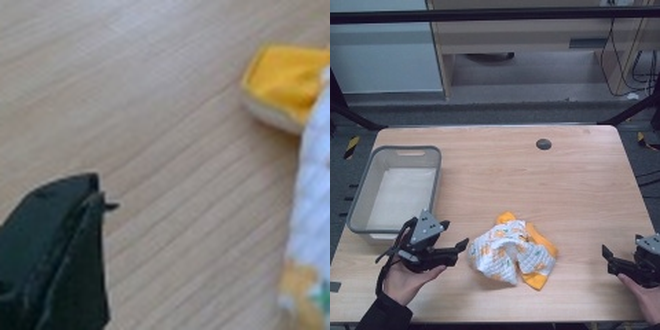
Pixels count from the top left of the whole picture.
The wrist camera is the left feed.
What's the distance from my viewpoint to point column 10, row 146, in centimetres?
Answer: 26.9
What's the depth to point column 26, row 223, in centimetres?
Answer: 8.9
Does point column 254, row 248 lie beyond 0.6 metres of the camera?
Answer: no
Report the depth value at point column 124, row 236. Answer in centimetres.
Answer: 23.9
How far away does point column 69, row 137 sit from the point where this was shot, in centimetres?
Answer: 27.0
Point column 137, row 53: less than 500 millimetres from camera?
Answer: yes
